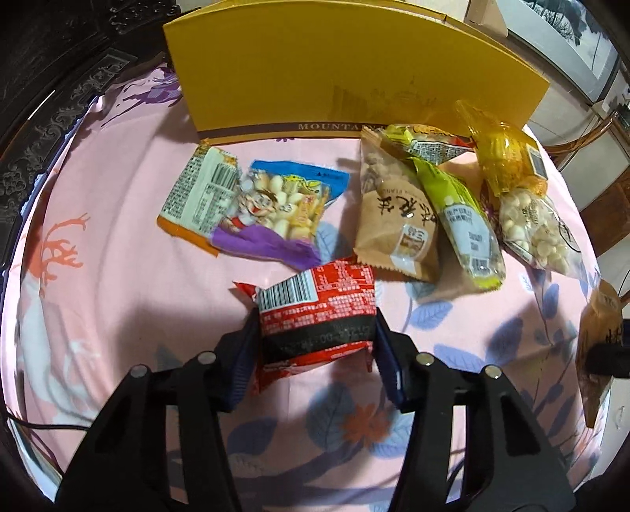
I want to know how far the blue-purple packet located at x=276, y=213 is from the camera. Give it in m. 0.137
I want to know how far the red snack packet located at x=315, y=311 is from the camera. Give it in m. 0.099
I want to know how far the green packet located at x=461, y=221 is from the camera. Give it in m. 0.113
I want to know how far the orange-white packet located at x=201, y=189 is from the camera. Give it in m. 0.141
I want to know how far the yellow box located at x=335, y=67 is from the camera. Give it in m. 0.130
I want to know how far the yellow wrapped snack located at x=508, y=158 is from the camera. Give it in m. 0.122
